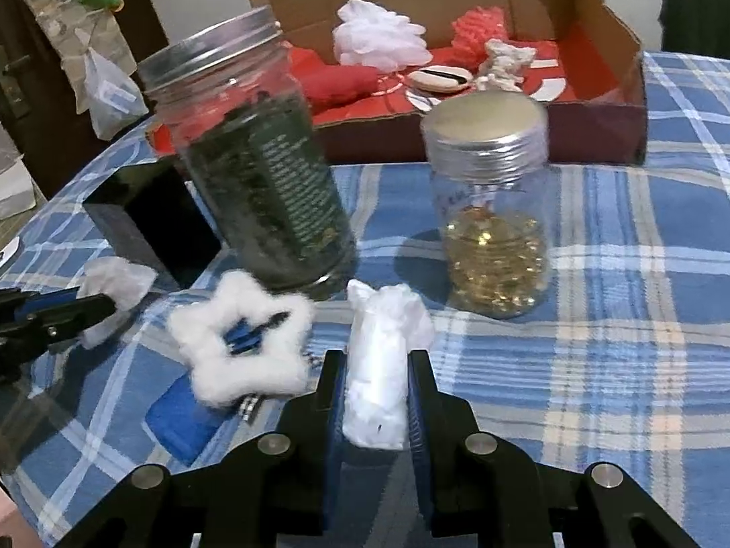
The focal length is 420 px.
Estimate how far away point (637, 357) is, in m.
0.122
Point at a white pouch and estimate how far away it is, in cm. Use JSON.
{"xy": [117, 103], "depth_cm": 111.2}
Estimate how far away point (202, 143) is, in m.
0.138
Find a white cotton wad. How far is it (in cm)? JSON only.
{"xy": [393, 322], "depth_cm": 11.2}
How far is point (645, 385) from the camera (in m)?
0.115
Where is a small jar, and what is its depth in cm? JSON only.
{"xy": [486, 143], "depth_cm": 11.0}
